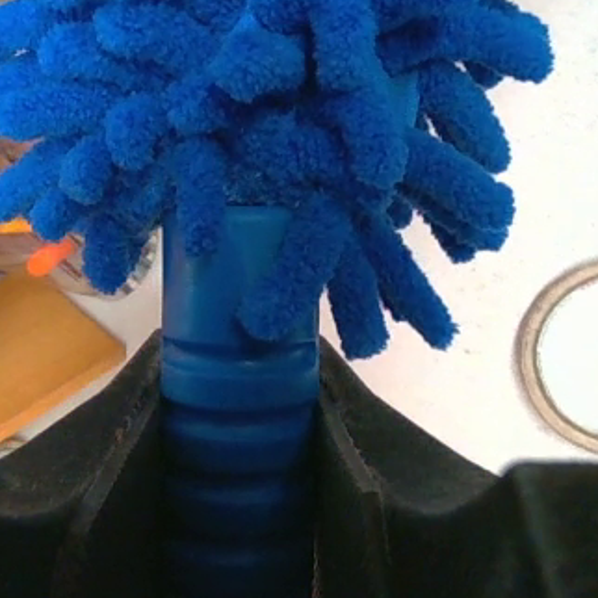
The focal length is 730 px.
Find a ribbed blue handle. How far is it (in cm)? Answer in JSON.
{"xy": [238, 392], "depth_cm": 10.3}
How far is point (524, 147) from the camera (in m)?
0.39
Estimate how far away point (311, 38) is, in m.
0.09
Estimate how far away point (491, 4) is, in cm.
10.2
